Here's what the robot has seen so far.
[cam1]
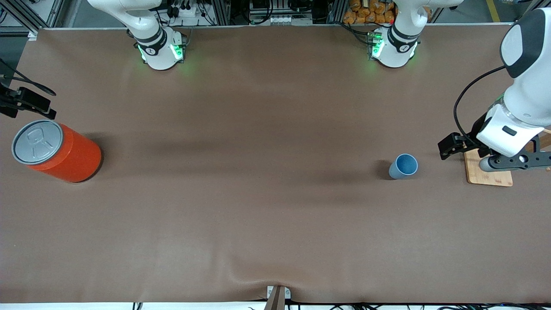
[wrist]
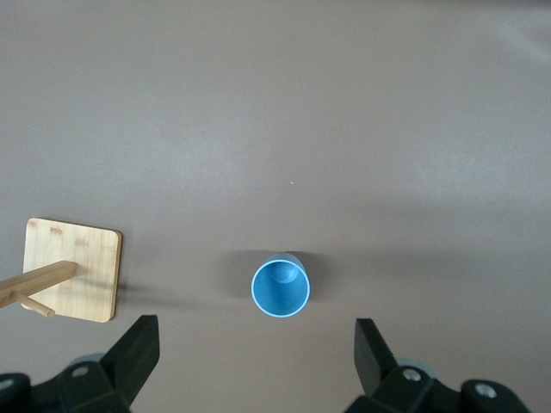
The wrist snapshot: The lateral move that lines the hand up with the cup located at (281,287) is 1.4cm right.
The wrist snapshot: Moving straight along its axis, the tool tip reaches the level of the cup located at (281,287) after 36.9cm.
